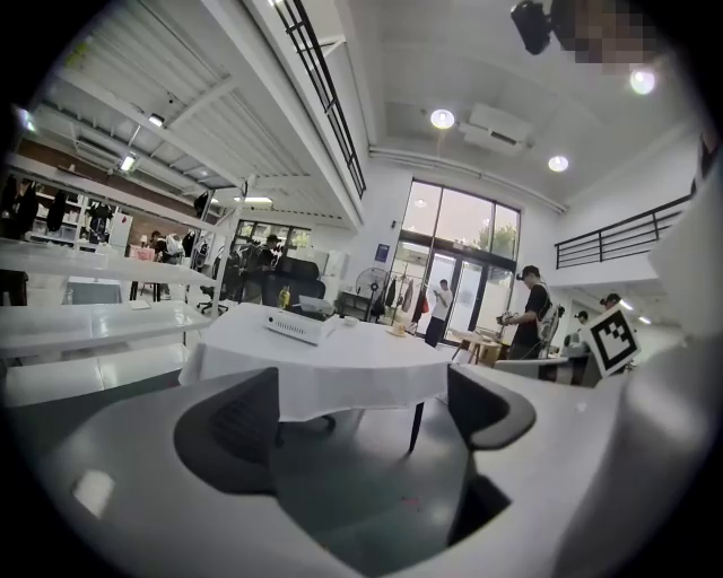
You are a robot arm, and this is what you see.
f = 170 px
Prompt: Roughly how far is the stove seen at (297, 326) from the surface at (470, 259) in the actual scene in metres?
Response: 4.58 metres

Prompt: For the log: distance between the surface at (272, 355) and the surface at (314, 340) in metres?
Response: 0.18 metres

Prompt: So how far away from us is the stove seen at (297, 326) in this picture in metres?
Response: 0.62 metres

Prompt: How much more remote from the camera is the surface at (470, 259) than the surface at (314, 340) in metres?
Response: 3.36 metres

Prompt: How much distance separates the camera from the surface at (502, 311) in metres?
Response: 3.79 metres

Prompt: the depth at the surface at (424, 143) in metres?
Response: 3.68 metres

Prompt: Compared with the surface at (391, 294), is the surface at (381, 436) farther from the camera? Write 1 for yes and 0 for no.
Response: 0

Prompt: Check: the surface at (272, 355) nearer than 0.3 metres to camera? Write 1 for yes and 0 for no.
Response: 0

